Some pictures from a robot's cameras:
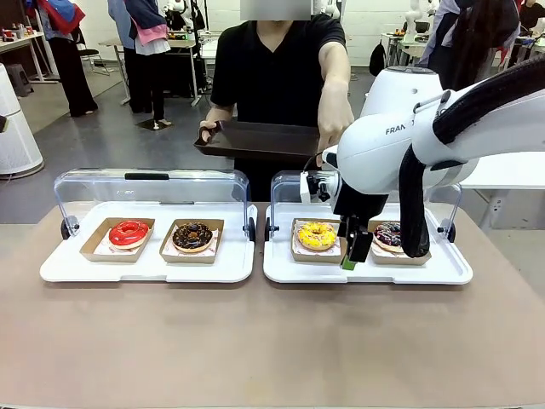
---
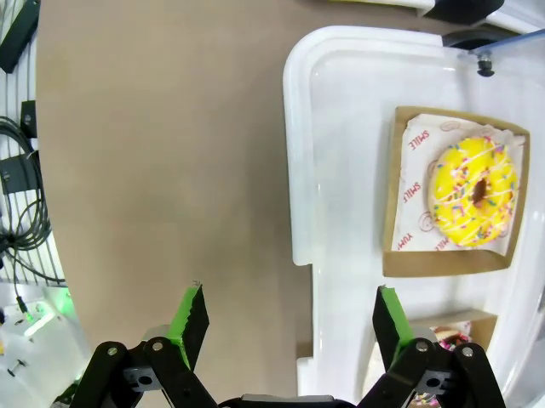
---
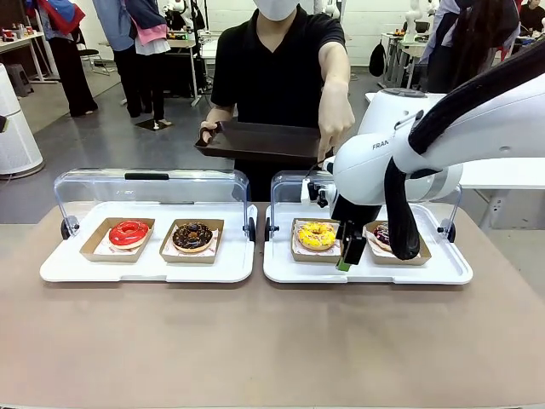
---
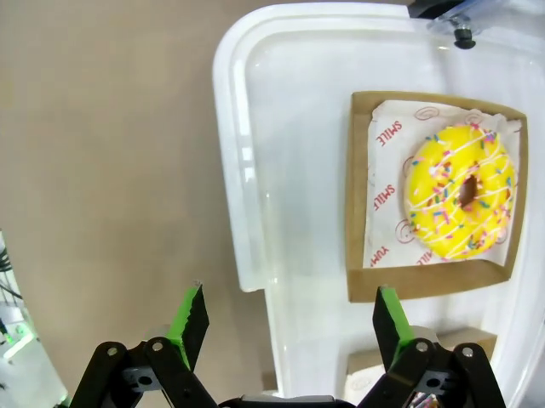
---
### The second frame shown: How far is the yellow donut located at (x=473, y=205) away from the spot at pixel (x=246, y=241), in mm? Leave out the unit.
191

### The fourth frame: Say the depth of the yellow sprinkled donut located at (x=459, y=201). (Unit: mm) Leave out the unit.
175

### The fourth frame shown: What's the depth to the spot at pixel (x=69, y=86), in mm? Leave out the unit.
191

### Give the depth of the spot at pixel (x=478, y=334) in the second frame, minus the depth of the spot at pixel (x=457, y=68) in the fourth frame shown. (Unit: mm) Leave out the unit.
74

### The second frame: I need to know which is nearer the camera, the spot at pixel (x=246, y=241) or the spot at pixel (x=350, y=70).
spot at pixel (x=350, y=70)

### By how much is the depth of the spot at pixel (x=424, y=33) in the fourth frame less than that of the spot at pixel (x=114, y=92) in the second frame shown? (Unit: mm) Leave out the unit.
65

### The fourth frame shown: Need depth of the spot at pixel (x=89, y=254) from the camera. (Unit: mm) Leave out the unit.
222

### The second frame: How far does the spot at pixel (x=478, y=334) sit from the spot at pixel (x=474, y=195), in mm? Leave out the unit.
155

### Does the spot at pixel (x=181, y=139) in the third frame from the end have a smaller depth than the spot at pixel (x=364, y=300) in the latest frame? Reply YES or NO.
NO

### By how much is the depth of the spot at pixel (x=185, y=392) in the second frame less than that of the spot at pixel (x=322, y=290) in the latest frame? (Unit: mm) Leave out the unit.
139

